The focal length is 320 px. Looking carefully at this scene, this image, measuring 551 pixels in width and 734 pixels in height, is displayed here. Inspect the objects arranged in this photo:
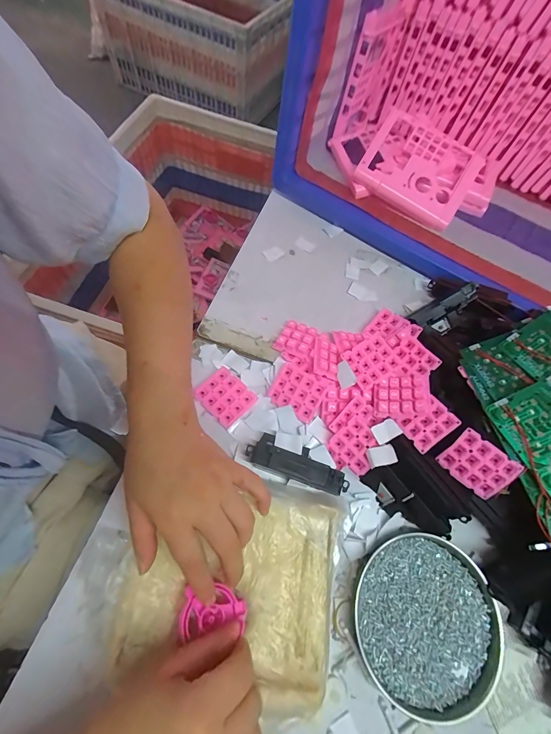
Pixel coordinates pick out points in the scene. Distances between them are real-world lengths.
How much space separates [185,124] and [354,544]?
1245mm

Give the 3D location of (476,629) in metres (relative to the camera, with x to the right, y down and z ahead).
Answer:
(0.185, 0.241, 0.292)

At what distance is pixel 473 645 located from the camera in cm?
28.7

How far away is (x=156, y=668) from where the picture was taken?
21.4cm

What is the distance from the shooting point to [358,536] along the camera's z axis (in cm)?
32.0

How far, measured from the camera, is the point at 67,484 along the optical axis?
1.203 feet

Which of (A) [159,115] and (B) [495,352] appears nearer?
(B) [495,352]

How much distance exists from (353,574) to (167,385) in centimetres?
25.8

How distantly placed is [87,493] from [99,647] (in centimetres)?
17.4

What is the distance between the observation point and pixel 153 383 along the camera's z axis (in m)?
0.275

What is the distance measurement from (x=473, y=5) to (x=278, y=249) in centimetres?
42.6

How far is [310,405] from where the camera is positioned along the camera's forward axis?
0.368m

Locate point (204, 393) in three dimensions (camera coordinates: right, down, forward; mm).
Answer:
(-82, 30, 368)

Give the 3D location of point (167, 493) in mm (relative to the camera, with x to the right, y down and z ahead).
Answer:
(-85, 99, 249)

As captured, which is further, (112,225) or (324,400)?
(324,400)

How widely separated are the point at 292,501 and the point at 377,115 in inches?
27.93

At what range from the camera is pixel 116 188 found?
0.272 m

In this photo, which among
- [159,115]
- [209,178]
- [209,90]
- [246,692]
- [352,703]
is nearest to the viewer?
[246,692]

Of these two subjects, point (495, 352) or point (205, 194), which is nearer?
point (495, 352)

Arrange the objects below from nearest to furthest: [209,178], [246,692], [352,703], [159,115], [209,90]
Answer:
[246,692] → [352,703] → [159,115] → [209,178] → [209,90]

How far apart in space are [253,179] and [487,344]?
1.038 metres

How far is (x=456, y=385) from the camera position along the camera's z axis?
0.366 meters

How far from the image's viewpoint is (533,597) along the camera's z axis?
30.8cm
